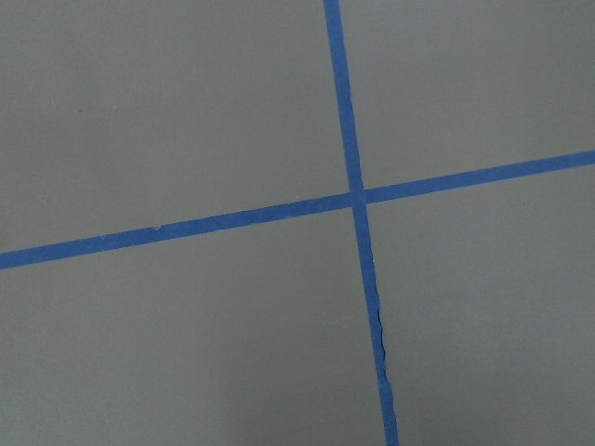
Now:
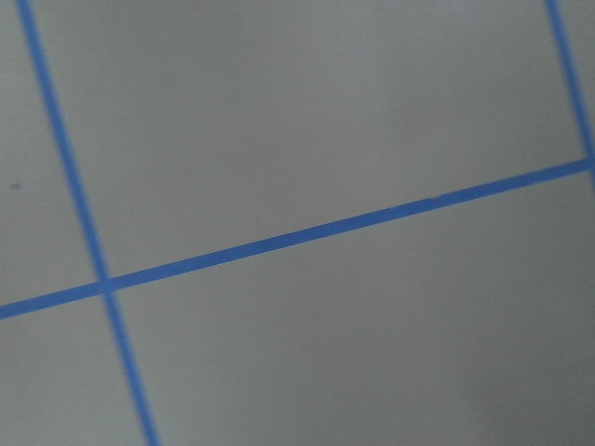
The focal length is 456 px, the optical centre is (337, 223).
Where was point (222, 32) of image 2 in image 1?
out of view
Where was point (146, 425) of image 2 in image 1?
out of view
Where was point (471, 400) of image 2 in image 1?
out of view
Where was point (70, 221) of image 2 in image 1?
out of view
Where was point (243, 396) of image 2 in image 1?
out of view
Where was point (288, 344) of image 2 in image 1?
out of view
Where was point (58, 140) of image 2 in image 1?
out of view
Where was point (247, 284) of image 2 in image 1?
out of view
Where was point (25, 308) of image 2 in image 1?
out of view
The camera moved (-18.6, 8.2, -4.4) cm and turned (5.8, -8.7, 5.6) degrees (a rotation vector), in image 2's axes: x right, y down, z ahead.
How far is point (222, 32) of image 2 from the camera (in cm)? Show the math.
In image 1: out of view, so can't triangulate
Depth ≈ 34.6 cm
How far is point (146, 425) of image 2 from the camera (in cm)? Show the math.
In image 1: out of view, so can't triangulate
Depth ≈ 34.8 cm
